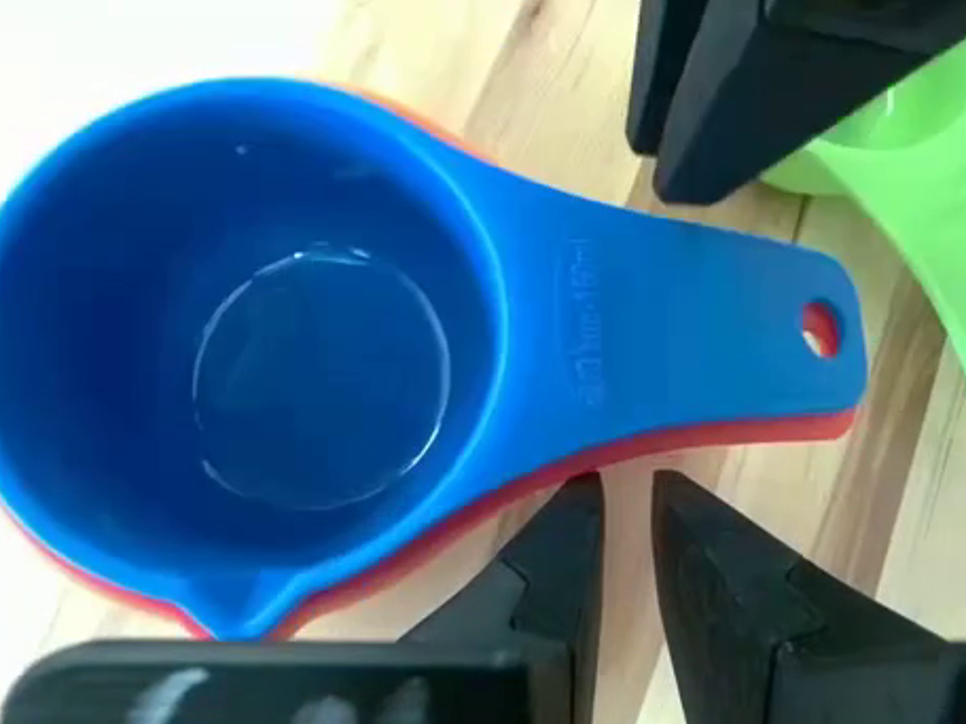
### Reading across the image the way English is read, which one comes earlier, the red cup near x=734, y=432 or the blue plastic measuring cup near x=312, y=348?
the blue plastic measuring cup

### Was the camera aimed too far left to have the blue plastic measuring cup near x=312, y=348 centred?
no

### Sweeping your eyes across from the left edge, would the red cup near x=734, y=432 be seen before or after the midpoint?
after

